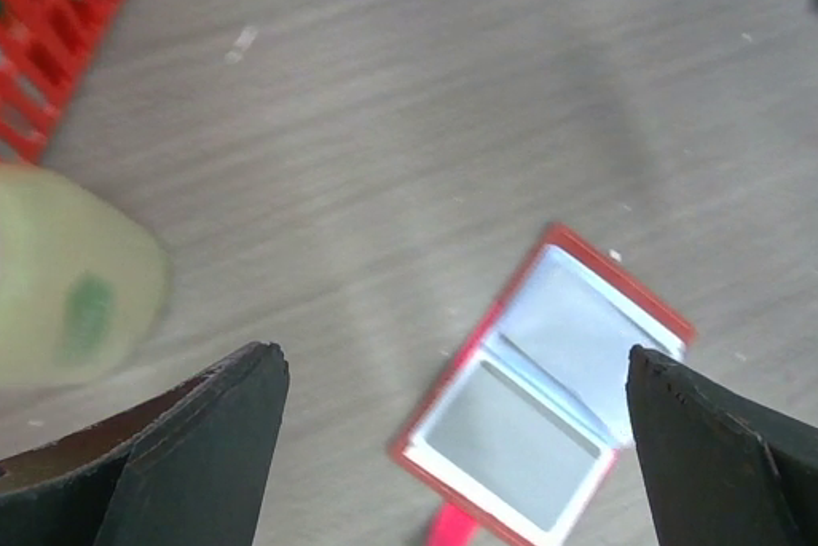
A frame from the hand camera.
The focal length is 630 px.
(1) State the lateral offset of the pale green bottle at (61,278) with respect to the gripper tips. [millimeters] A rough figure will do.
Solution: 132 millimeters to the left
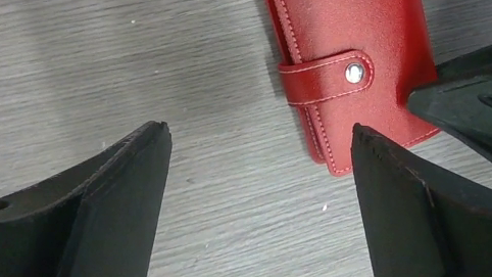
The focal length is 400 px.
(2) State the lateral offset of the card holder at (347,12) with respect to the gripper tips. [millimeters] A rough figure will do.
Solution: 42 millimeters to the right
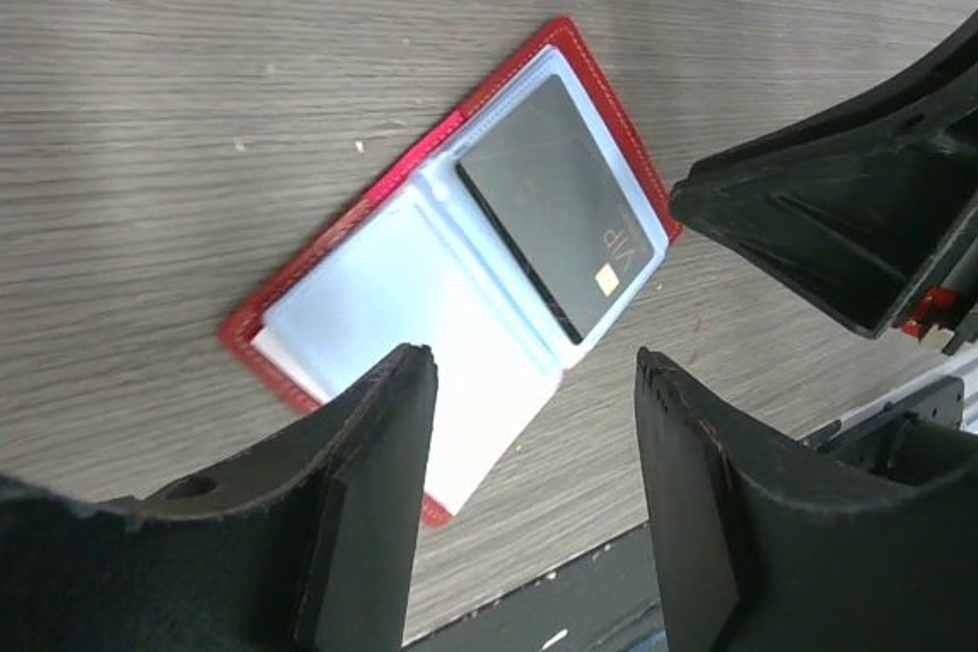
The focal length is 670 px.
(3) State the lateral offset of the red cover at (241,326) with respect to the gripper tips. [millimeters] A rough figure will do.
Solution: 82 millimeters to the left
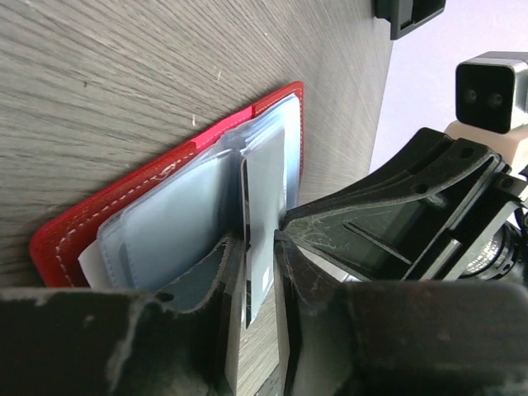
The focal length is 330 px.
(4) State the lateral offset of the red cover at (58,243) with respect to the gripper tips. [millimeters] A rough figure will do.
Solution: 44 millimeters to the left
